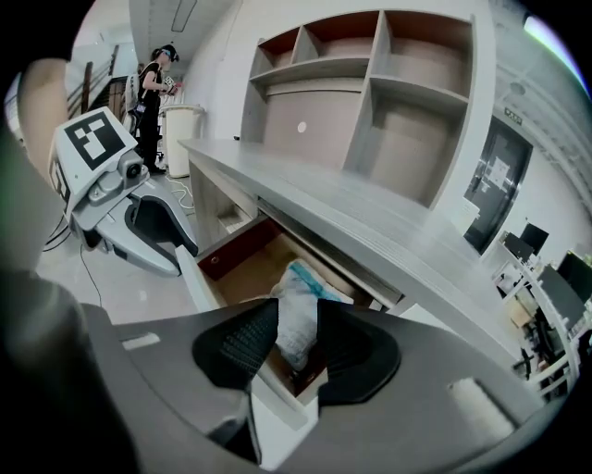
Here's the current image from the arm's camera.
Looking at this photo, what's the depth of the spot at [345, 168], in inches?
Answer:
15.0 inches
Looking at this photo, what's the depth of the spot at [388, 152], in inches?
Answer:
14.5 inches
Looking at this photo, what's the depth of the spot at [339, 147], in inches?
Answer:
18.8 inches
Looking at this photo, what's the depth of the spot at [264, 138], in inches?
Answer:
28.4 inches
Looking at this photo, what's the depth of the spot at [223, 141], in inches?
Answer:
21.7 inches
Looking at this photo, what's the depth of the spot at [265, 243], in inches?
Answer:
9.1 inches
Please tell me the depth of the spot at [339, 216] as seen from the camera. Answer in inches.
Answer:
3.5 inches
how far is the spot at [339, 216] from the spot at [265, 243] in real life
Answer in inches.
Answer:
6.5 inches
